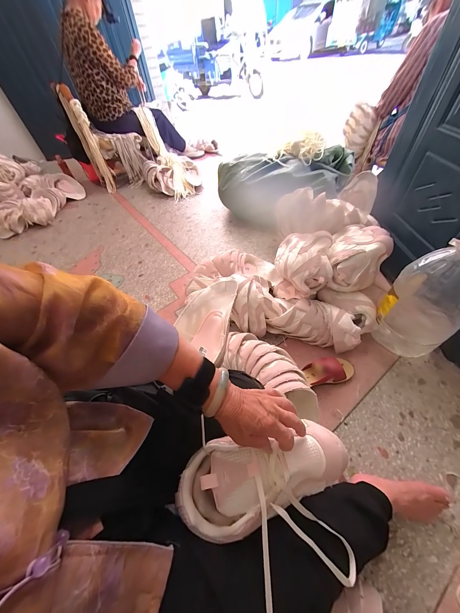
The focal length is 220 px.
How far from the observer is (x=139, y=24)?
5.740ft

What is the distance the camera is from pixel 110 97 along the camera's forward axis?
140.1cm

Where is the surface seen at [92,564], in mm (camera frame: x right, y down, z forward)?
(-122, 229, 198)

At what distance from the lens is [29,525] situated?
153mm

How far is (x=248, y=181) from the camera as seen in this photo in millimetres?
1205

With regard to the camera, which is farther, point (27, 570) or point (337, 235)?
point (337, 235)

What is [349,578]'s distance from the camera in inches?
12.65

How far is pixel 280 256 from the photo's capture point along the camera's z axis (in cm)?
88.9

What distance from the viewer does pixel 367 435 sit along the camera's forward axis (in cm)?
64.6

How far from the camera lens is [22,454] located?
17.6cm

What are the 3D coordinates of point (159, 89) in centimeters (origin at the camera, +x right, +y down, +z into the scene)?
(-65.8, -203.9, 209.1)

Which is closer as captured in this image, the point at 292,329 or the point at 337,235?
the point at 292,329

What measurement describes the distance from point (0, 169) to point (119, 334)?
2123mm

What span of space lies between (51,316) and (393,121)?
5.625ft

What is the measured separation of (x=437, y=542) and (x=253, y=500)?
0.567 metres

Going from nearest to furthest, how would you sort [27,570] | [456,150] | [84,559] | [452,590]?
[27,570], [84,559], [452,590], [456,150]

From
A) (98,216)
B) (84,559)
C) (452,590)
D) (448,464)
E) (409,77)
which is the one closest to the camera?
(84,559)

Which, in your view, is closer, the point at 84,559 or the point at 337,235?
the point at 84,559

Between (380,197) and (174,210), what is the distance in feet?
3.894

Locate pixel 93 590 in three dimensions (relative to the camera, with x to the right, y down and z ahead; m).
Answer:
(-0.117, 0.244, 0.191)

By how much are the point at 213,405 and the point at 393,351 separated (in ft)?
2.509

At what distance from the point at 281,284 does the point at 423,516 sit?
0.739m

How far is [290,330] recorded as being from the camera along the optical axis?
783 millimetres
